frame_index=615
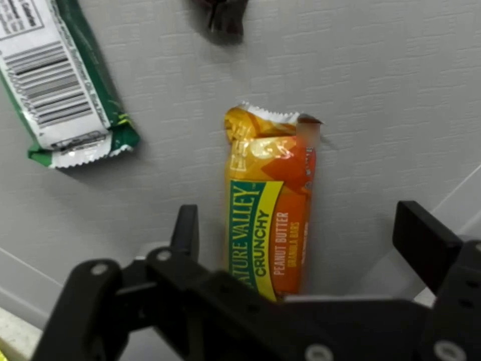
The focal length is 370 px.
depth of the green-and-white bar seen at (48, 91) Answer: 15.2 cm
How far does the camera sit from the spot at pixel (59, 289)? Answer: 21.0 cm
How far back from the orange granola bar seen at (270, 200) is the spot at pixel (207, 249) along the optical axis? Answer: 3.5 cm
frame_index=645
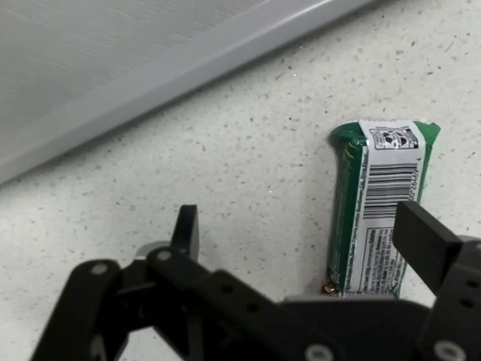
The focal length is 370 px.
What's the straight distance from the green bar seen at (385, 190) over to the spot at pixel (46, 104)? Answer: 18.3 cm
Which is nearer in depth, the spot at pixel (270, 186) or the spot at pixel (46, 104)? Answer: the spot at pixel (46, 104)
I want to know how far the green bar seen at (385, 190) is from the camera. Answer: 19.6 cm
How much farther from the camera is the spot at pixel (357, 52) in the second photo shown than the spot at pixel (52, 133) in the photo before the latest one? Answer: 2.9 cm
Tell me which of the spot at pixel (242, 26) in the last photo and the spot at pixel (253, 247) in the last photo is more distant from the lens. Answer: the spot at pixel (253, 247) in the last photo
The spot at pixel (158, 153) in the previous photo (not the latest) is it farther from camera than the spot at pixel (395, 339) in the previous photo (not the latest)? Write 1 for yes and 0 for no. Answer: 1
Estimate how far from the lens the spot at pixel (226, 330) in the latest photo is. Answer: 8.4 cm
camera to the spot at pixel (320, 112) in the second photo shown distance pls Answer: 20.0 cm
